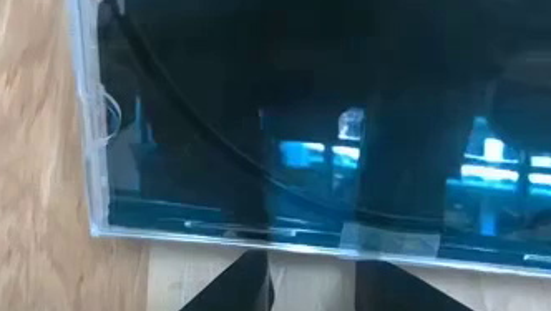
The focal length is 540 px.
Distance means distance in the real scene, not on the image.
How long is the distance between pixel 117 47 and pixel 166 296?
1.81 inches

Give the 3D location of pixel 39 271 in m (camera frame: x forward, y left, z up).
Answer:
(0.099, 0.044, -0.022)

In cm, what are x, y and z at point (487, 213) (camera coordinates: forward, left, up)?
(9.8, -3.8, -1.1)

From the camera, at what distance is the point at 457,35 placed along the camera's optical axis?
0.083 metres

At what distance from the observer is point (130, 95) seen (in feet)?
0.298

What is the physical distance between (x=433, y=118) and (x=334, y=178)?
20 mm

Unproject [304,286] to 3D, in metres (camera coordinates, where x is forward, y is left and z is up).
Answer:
(0.103, -0.005, -0.025)

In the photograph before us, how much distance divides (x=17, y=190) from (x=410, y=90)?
77mm

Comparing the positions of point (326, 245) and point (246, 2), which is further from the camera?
point (326, 245)

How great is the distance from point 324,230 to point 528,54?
0.148ft

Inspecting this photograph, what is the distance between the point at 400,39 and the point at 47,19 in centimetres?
8.4

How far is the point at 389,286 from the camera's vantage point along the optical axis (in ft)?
0.289

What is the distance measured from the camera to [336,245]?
0.103 meters

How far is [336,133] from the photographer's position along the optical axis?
0.092m

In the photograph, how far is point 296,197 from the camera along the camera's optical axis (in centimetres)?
9.8

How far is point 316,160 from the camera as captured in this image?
9.5 centimetres

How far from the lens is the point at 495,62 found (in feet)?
0.278

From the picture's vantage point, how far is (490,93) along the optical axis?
0.287ft
